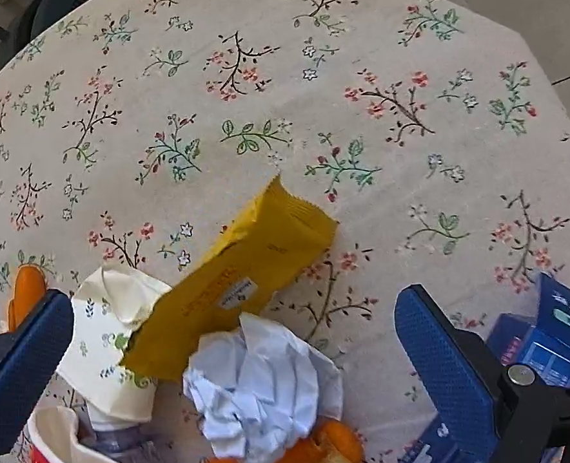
Weighing pixel (x=33, y=15) against pixel (x=316, y=127) for camera distance, the nearer is pixel (x=316, y=127).
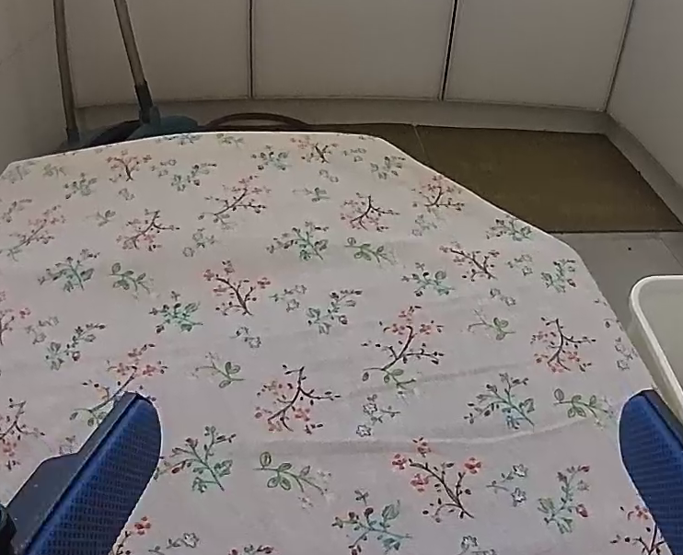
Weighing pixel (x=586, y=213) against pixel (x=36, y=362) for camera distance, the nearer is pixel (x=36, y=362).
